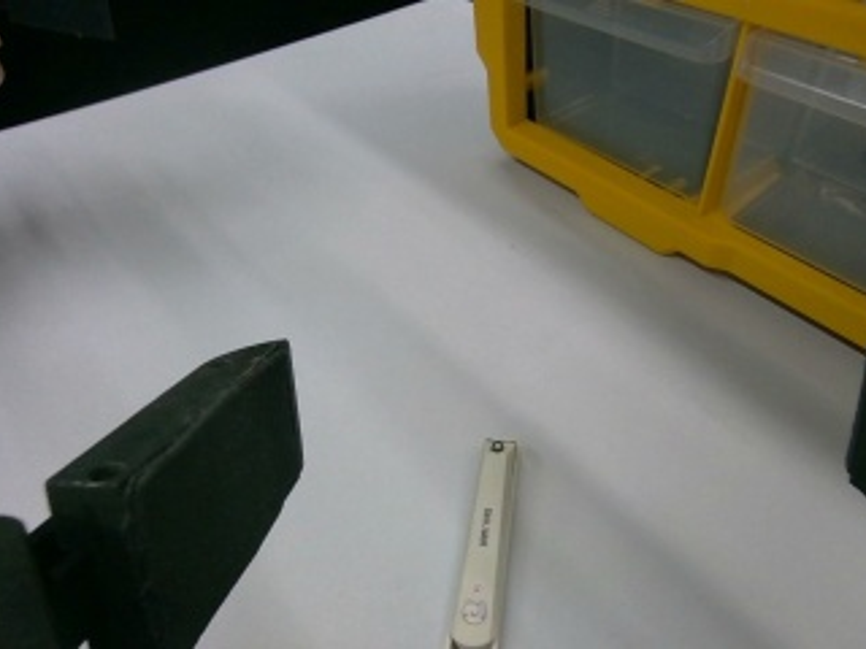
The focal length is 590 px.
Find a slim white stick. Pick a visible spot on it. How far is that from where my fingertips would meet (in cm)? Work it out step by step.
Where the fingertips would meet: pixel (567, 358), depth ≈ 11.2 cm
Slim white stick: pixel (485, 566), depth ≈ 17.2 cm
Forward = object depth - fingertip depth = 17.2 - 11.2 = 6.0 cm
Right of the fingertips ≈ -1.9 cm
Down from the fingertips ≈ 6.5 cm
Total distance = sqrt(forward^2 + right^2 + down^2) = sqrt(6.0^2 + (-1.9)^2 + 6.5^2) = 9.0 cm
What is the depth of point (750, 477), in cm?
20.1
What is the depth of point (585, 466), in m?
0.206
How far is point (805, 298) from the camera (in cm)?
23.7
